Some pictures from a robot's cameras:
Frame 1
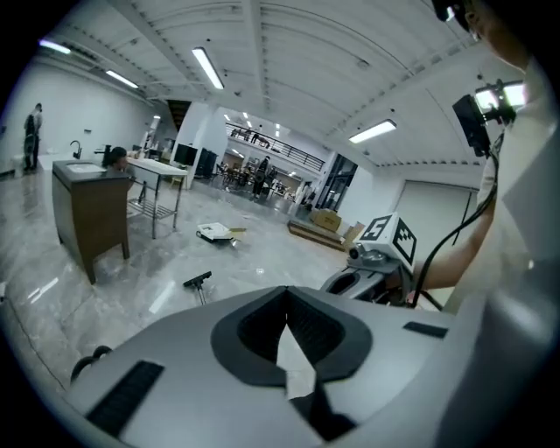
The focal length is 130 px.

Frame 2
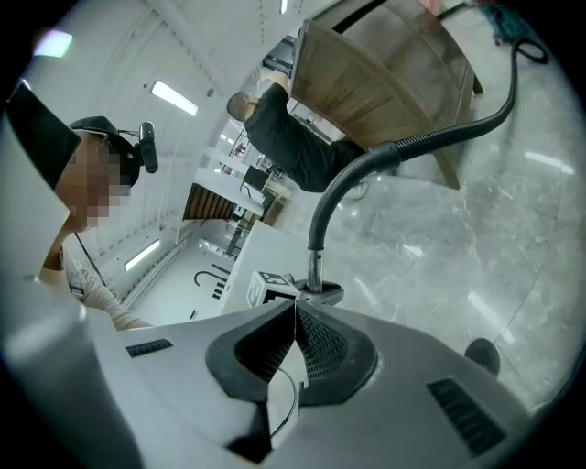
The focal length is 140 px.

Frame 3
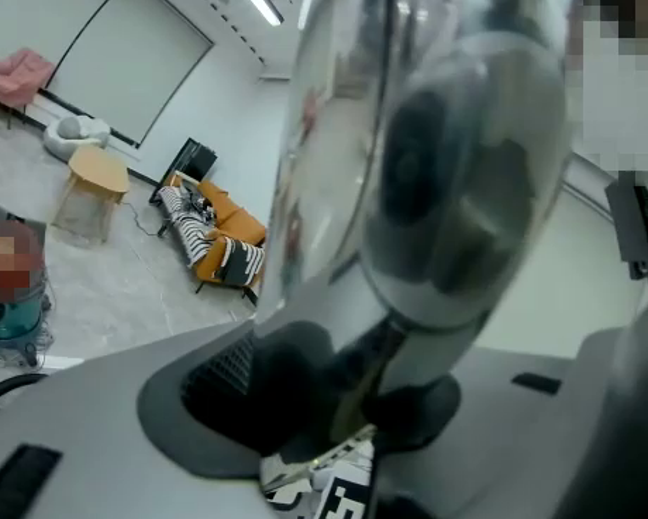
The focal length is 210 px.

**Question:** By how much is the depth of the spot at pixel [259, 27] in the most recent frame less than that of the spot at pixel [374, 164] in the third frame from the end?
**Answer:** 1.83 m

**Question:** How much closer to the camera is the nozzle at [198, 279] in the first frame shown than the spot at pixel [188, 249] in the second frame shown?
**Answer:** 3.44 m

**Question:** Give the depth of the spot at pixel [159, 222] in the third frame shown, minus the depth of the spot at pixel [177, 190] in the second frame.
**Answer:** -0.97 m

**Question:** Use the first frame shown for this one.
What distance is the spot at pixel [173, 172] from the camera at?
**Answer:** about 1.15 m

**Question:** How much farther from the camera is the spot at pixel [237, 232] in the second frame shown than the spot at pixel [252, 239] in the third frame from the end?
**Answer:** 1.13 m

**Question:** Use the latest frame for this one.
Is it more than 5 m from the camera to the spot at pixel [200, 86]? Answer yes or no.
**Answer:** no

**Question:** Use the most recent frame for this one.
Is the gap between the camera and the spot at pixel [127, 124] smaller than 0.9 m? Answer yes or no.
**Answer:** no

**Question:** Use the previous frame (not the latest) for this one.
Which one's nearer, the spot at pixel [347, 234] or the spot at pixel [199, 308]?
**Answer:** the spot at pixel [347, 234]

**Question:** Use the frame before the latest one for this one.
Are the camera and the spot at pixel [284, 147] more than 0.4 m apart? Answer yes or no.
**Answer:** yes

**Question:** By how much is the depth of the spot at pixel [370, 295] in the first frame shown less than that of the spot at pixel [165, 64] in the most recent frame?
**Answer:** 1.61 m

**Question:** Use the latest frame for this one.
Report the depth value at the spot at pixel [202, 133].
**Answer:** about 2.71 m

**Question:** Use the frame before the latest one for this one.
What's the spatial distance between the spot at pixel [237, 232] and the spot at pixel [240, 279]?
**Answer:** about 3.18 m

